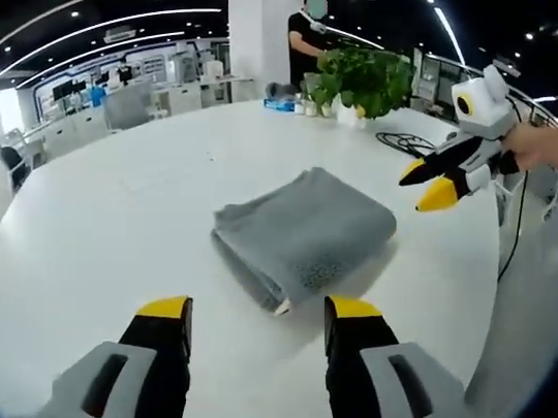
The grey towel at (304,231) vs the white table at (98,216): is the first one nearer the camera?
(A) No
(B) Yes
(B) Yes
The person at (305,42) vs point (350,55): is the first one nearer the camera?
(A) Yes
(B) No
(B) No
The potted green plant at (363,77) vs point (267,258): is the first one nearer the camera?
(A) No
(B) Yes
(A) No
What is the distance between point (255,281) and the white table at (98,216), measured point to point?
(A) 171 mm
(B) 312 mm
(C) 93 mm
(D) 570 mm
(B) 312 mm
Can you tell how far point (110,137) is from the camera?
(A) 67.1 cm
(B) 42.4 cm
(A) 67.1 cm
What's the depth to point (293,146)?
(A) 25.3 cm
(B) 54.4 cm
(B) 54.4 cm
